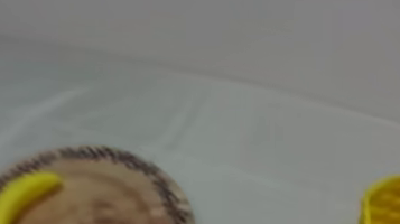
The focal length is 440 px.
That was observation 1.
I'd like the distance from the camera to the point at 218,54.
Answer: 72.8 cm
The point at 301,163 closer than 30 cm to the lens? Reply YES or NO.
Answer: NO
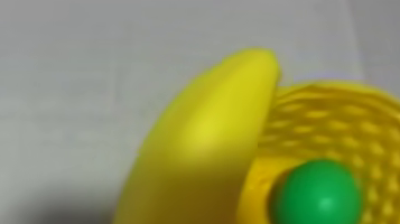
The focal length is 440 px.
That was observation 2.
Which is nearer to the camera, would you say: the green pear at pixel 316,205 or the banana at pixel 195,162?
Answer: the banana
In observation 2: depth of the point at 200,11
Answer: 39.8 cm
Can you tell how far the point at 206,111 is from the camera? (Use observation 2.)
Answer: 10.9 cm
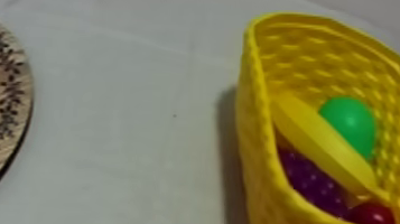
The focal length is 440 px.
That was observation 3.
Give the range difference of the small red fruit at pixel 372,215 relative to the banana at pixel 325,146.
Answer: -6.0 cm
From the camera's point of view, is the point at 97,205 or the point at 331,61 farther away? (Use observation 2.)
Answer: the point at 331,61
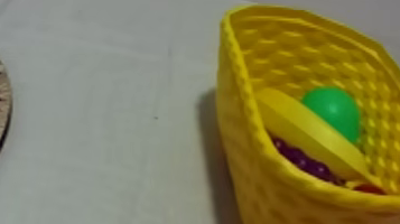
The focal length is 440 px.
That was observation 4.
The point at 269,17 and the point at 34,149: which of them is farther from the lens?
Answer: the point at 269,17
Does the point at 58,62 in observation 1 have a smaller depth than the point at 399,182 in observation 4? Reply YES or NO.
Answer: NO
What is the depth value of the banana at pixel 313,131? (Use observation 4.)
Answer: 35.1 cm
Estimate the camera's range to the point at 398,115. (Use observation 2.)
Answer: 28.0 cm
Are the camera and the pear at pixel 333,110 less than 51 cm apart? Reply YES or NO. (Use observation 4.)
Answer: YES
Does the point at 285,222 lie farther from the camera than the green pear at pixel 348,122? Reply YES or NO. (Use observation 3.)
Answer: NO
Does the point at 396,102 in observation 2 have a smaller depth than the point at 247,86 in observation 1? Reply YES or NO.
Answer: YES
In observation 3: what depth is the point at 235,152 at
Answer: 39.6 cm
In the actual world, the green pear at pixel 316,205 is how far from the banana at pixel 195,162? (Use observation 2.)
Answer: 20.6 cm
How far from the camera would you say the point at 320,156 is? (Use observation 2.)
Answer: 33.4 cm
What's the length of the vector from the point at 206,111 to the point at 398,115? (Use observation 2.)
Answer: 21.8 cm
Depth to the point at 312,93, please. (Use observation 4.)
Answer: 40.1 cm
